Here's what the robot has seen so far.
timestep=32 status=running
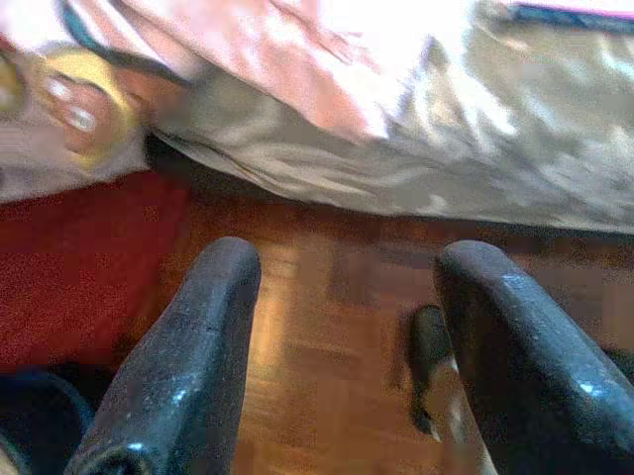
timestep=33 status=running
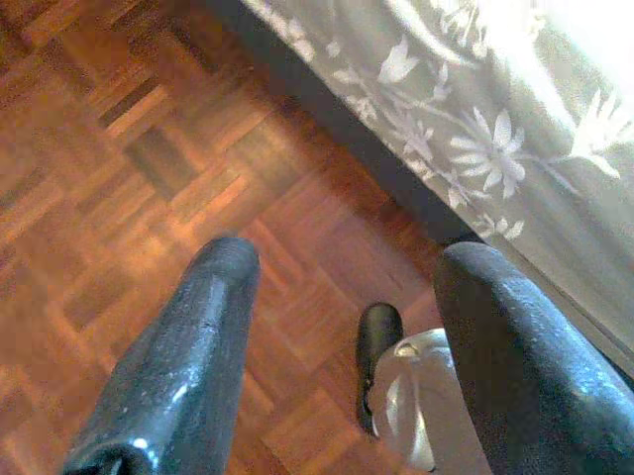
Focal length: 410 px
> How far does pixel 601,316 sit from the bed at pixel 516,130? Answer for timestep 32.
50.2 centimeters
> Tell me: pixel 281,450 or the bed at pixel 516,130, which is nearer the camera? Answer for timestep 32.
the bed at pixel 516,130
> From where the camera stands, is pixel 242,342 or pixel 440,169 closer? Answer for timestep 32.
pixel 242,342
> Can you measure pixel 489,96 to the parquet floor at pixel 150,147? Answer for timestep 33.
58.3 centimeters
